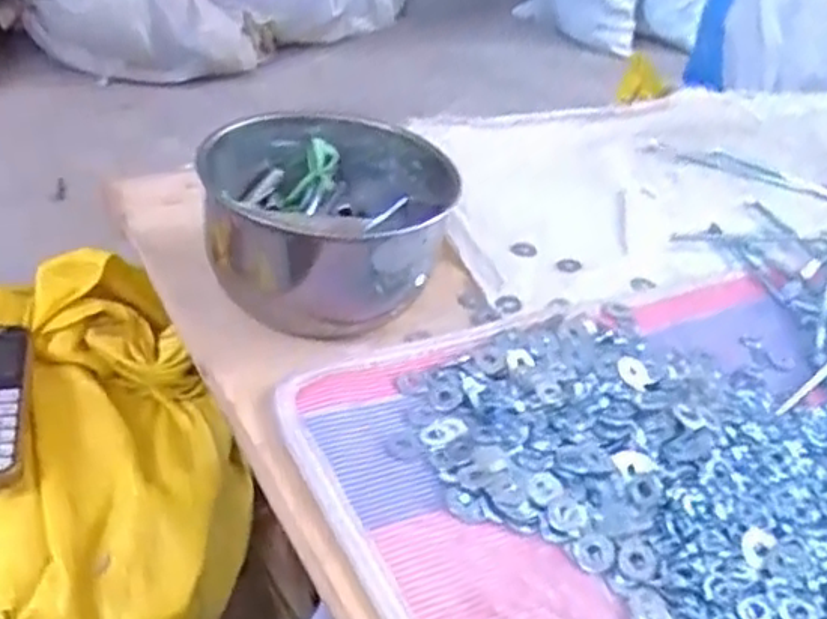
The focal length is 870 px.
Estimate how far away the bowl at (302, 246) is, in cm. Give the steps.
Edge pixels: (199, 180), (461, 180)
Actual size ≈ 18.0 cm
Size in the image = 461 - 199 = 262 px
Distance = focal length · actual size / size in the image = 870 · 18.0 / 262 = 59.8 cm
